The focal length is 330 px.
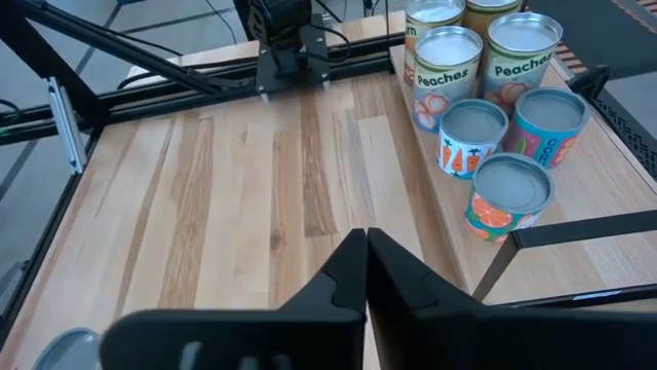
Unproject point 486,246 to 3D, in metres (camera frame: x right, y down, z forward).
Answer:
(0.146, 0.056, 0.318)

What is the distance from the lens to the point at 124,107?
0.604 meters

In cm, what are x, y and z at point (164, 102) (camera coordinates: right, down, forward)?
(-30.1, -15.2, 59.3)

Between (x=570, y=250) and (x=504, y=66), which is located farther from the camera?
(x=504, y=66)

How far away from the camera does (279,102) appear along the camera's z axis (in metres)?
0.562

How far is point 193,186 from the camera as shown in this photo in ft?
1.584

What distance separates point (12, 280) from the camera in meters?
0.435

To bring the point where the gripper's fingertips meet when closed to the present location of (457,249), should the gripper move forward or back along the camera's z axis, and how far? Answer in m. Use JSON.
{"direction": "forward", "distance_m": 0.212}

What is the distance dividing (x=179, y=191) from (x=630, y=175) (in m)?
0.546

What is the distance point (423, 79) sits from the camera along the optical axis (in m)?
0.363

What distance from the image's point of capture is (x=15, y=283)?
43.2cm

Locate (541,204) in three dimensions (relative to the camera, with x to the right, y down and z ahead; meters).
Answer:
(0.172, 0.014, 0.273)

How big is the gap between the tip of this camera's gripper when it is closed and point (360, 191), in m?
0.323

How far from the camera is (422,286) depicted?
2.62 inches

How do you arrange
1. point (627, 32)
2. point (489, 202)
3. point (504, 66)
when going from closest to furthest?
point (489, 202) → point (504, 66) → point (627, 32)

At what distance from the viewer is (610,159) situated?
1.141 feet

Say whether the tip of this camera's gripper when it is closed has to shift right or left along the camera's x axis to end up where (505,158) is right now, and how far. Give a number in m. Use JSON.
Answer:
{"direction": "right", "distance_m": 0.147}

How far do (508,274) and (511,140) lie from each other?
0.454 feet

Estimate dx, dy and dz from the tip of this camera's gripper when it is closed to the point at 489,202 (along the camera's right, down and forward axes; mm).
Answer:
(121, -5, 171)

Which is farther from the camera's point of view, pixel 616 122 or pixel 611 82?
pixel 611 82

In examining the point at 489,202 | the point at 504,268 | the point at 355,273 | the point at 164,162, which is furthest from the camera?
the point at 164,162

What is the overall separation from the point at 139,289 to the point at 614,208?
52.3 centimetres

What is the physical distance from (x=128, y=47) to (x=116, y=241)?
0.291 metres

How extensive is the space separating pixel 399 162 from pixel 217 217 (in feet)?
0.834

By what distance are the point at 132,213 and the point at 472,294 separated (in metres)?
0.450

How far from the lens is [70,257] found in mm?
445

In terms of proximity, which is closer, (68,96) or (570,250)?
(570,250)
